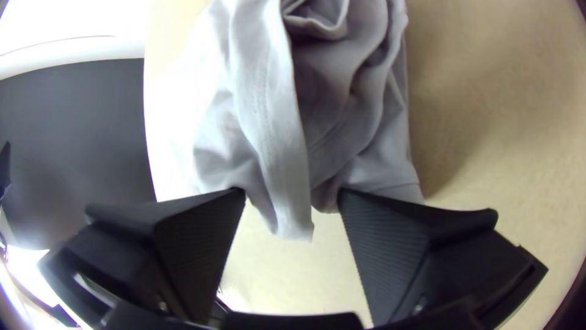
- So how far is the t-shirt at (263, 117) from the point at (135, 157)? I need it in cm.
= 155.8
- Along the viewing direction, how far away is the t-shirt at (263, 117)? I need it in cm.
= 9.7
- In this image, which is closer: the point at (134, 108) or the point at (375, 258)?
= point at (375, 258)
- depth from camera for the point at (296, 231)
I need it in cm.
= 11.4
- Roughly how far is the point at (375, 258) from the point at (254, 177) in the actual scene? I need it in cm.
= 7.6
- Less than 5.9 centimetres from the camera: is that where the point at (254, 177) is?
= Nope.
